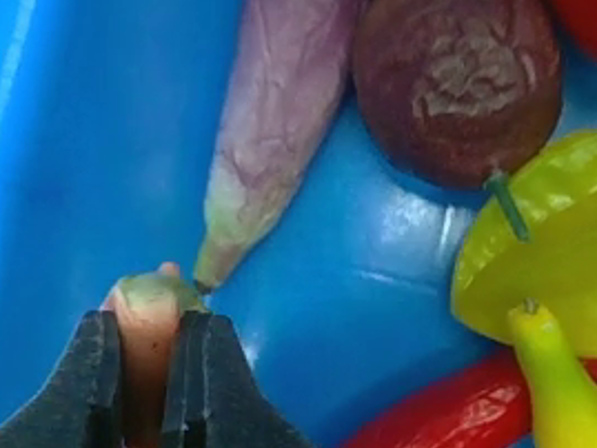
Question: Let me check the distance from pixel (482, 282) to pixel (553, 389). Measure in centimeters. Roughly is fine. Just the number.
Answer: 3

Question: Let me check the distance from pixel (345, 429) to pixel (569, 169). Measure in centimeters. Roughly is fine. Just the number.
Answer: 10

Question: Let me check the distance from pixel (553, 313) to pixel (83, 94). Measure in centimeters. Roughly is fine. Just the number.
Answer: 13

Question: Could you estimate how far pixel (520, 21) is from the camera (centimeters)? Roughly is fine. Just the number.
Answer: 24

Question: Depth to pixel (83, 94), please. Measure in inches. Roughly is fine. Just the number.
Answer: 8

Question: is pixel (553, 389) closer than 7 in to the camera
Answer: no

